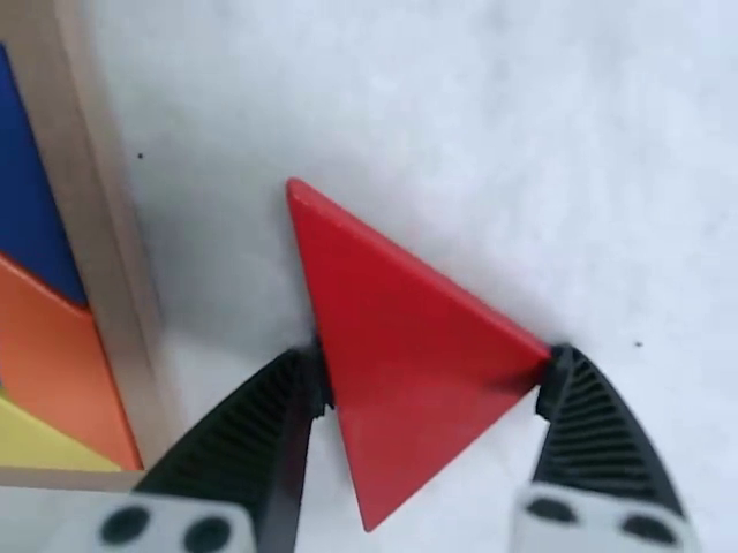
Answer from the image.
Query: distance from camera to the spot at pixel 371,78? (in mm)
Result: 86
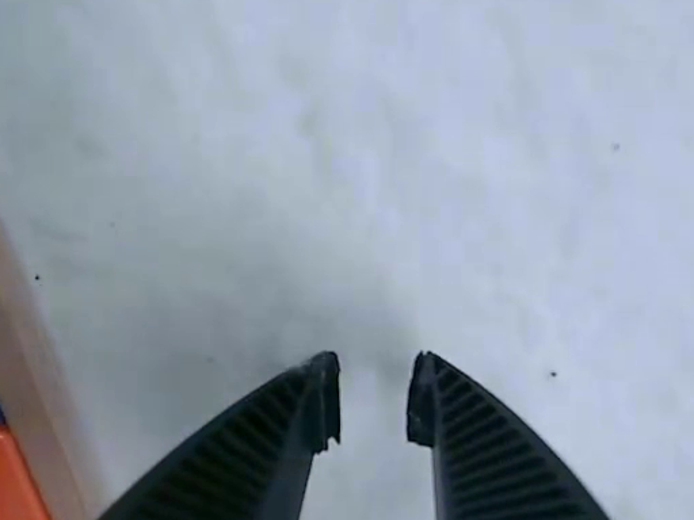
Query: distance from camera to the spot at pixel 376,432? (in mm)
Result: 136
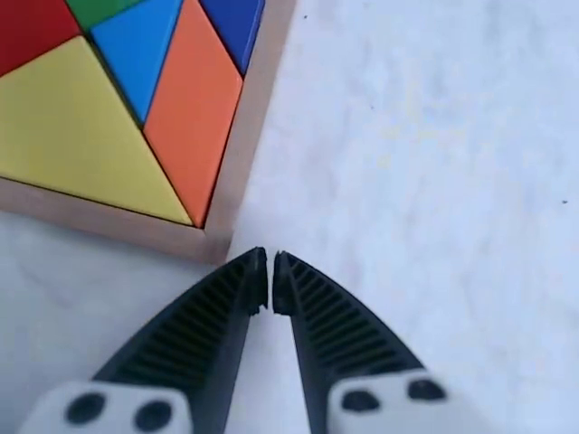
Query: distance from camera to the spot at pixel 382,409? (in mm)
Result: 72
